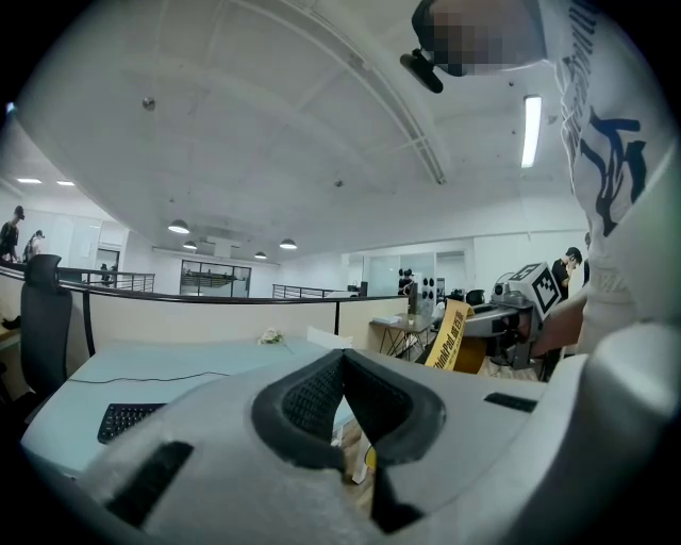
Query: Estimate the camera's range to the point at 327,318. Use m.
Result: 1.44 metres
Query: Estimate the camera's range to the point at 397,214. Use m.
Result: 3.70 metres
Query: Estimate the camera's range to the point at 399,345. Use m.
Result: 2.39 metres
Query: Estimate the camera's range to the point at 431,184. Use m.
Result: 3.18 metres
Query: Estimate the camera's range to the point at 377,306. Use m.
Result: 2.04 metres
Query: Estimate the camera's range to the point at 455,254. Use m.
Result: 4.52 metres
Query: Is the separation between the point at 368,316 and the camera under 0.88 metres? Reply YES or NO.
Result: NO
